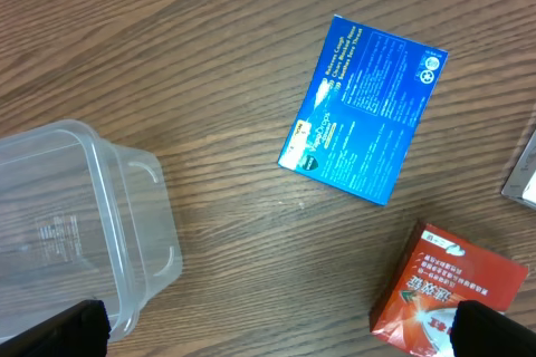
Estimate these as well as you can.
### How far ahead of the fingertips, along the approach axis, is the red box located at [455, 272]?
123 millimetres from the fingertips.

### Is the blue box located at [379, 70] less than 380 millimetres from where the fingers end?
yes

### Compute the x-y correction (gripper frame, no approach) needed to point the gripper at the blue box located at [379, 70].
Move the gripper 70 millimetres right and 42 millimetres up.

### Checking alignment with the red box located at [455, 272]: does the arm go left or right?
I'm going with right.

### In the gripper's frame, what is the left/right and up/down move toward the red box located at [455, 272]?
To line the gripper up with the red box located at [455, 272] in its own frame, it should move 119 millimetres right and 79 millimetres down.

